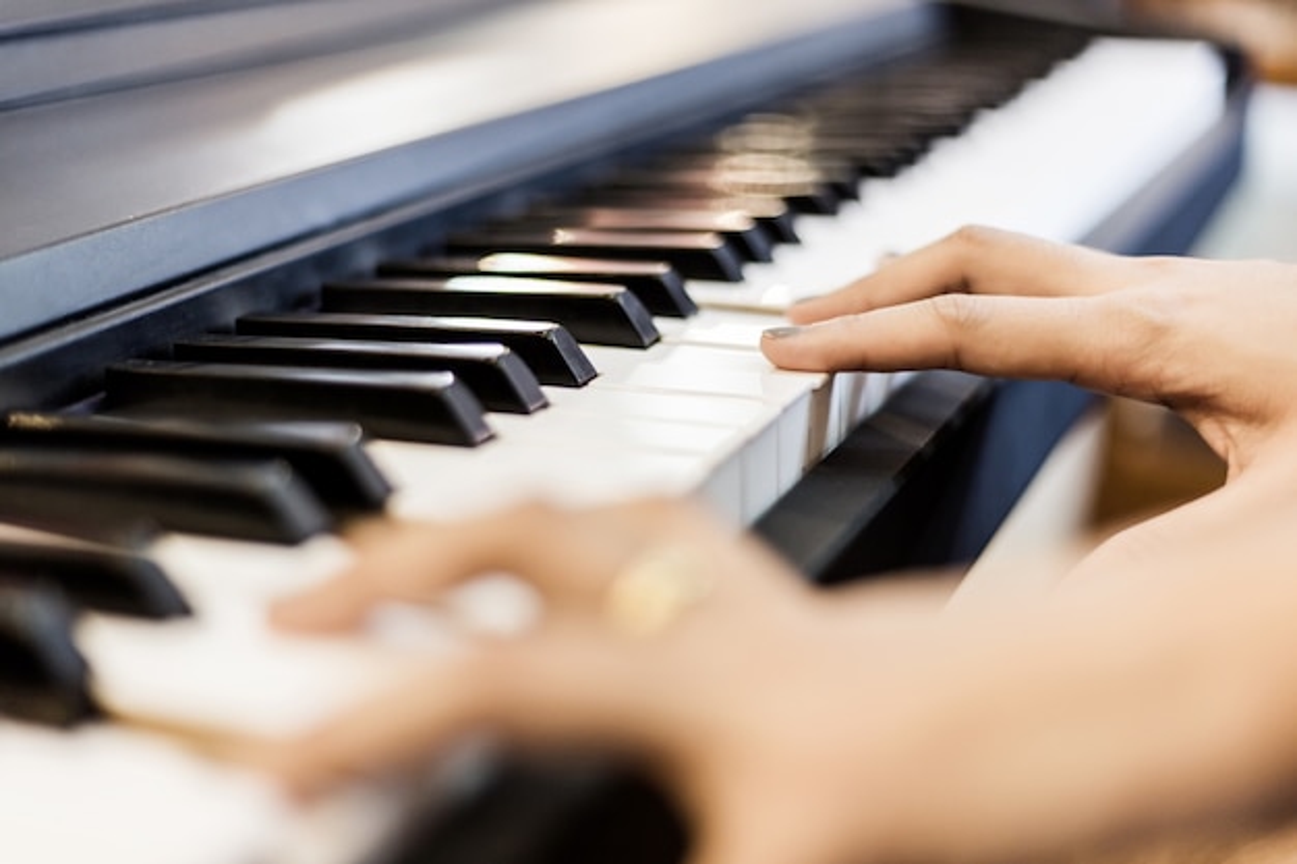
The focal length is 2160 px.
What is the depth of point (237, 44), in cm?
75.3
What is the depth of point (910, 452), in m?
0.555
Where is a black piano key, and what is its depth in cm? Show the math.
Location: (303, 398)
Edge pixels: (104, 382), (481, 411)
Size in the image = √((481 - 104)² + (411 - 382)²) = 378 px
Physical size ≈ 8.8 cm
Distance from the camera = focal length · physical size / size in the image = 2160 · 8.8 / 378 = 50.3 cm
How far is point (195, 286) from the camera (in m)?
0.556
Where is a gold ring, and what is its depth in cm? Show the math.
Location: (655, 591)
Edge pixels: (608, 620), (699, 562)
Size in the image = √((699 - 608)² + (620 - 562)²) = 108 px
Physical size ≈ 1.8 cm
Distance from the camera = focal length · physical size / size in the image = 2160 · 1.8 / 108 = 36.0 cm
